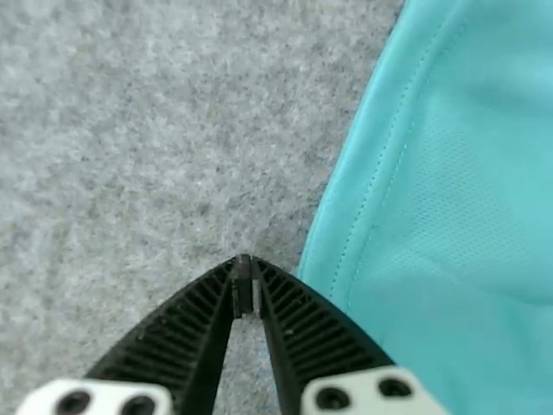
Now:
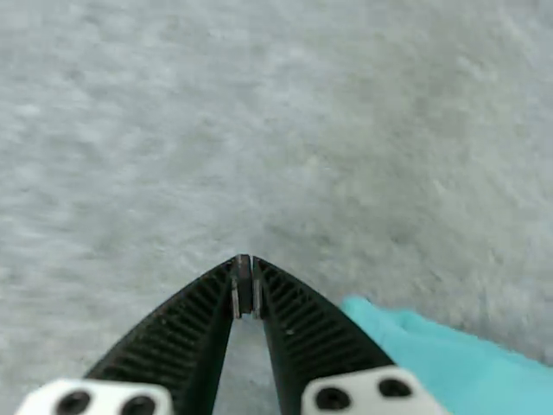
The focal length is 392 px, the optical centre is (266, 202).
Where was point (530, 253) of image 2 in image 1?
out of view
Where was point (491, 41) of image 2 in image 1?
out of view
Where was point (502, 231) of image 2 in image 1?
out of view
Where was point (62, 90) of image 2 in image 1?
out of view
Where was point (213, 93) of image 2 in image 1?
out of view
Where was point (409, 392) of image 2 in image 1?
on the gripper
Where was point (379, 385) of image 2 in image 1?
on the gripper
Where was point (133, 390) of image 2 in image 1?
on the gripper
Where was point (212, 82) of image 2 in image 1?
out of view
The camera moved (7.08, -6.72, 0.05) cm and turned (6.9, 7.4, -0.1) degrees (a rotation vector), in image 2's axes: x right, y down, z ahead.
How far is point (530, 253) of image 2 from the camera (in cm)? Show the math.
Match in image 1: out of view, so can't triangulate
Depth by eye ≈ 16.0 cm
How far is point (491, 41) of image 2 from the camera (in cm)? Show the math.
Match in image 1: out of view, so can't triangulate
Depth by eye ≈ 15.8 cm
